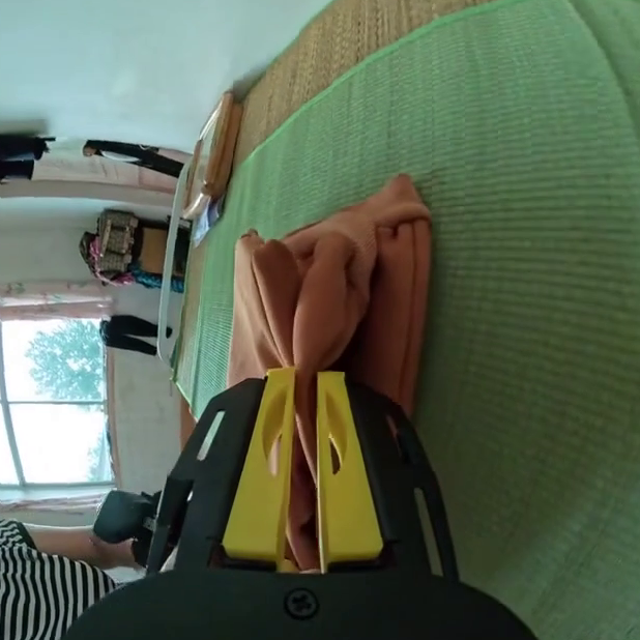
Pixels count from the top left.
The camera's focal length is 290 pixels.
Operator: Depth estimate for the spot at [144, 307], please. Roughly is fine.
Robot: 295 centimeters
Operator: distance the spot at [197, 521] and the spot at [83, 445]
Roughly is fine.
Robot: 435 centimeters
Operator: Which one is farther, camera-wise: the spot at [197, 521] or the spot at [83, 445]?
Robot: The spot at [83, 445]
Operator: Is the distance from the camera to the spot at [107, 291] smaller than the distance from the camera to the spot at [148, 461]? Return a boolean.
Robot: True
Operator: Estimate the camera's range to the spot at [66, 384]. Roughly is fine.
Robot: 263 centimeters
